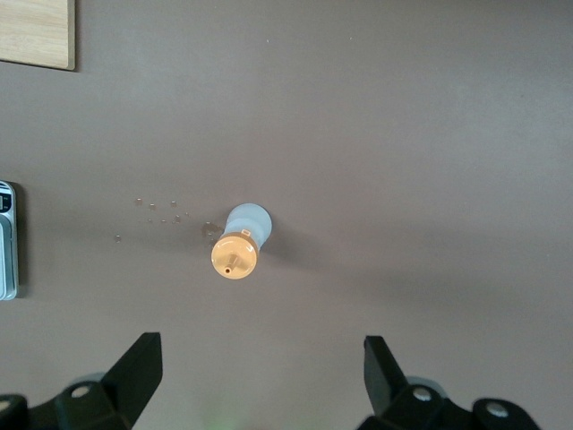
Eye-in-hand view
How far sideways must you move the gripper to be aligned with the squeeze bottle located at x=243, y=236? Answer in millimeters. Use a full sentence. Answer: Lining my fingers up with the squeeze bottle located at x=243, y=236 takes a sideways move of 40 mm to the left.
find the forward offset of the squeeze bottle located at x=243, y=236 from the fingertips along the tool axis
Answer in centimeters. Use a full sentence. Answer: The remaining forward travel before the fingers are even with the squeeze bottle located at x=243, y=236 is 24.4 cm.
